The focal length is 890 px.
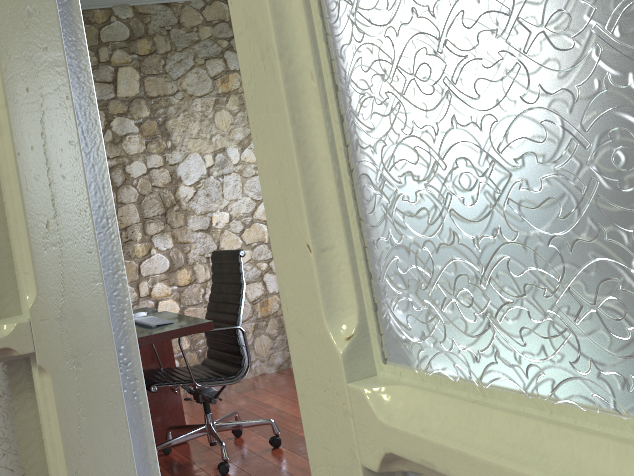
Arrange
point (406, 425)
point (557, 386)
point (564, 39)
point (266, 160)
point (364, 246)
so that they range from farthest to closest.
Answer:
point (266, 160)
point (364, 246)
point (406, 425)
point (557, 386)
point (564, 39)

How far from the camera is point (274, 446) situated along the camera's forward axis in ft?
15.0

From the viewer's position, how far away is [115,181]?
6.09 metres

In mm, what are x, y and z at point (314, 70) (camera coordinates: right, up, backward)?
(-1, 66, -344)

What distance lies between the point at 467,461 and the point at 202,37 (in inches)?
250

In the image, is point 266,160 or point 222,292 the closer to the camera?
point 266,160

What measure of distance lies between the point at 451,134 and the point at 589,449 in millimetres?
98

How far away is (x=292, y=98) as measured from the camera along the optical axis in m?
0.35

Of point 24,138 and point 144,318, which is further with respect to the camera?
point 144,318

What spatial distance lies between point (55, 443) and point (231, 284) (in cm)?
372

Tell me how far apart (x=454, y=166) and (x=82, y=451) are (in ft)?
2.26

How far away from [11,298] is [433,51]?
68cm

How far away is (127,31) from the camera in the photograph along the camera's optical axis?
6.14 m

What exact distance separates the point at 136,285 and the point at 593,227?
6.06 meters

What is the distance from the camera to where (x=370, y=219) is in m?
0.33

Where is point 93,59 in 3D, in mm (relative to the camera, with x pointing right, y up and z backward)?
(-1561, 1245, -6033)

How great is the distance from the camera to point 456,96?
27cm

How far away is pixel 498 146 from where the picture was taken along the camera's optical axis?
256 millimetres

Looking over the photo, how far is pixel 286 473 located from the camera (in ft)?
13.6

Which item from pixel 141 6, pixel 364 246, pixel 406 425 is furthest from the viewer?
pixel 141 6

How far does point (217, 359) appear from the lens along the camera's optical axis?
15.5ft

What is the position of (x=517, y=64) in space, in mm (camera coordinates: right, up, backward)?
(54, 47, -242)

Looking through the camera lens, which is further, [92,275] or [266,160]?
[92,275]
